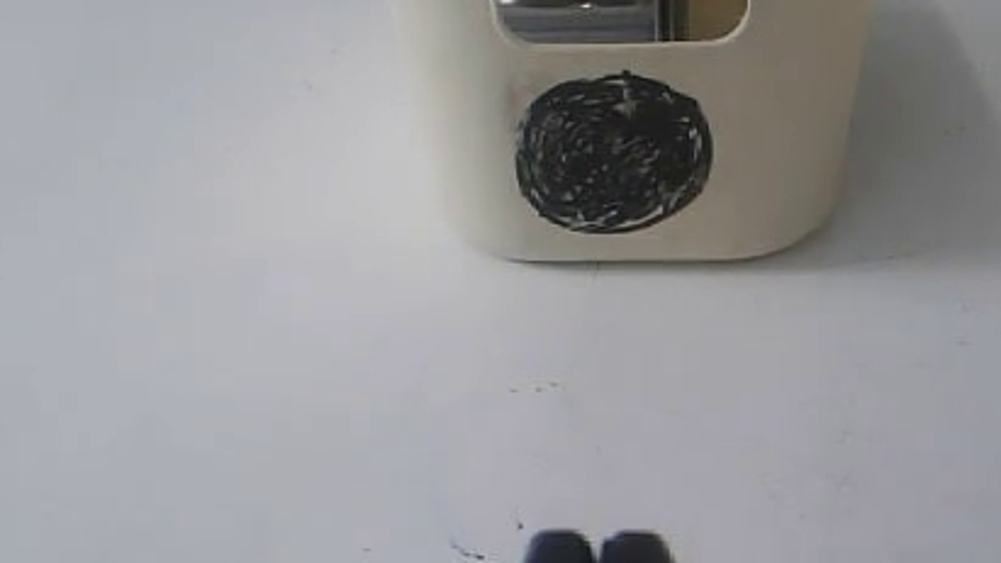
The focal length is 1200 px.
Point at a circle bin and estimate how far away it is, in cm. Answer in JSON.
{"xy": [695, 145], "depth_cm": 40.4}
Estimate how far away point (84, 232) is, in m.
0.479
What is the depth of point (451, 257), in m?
0.454
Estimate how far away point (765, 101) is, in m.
0.395
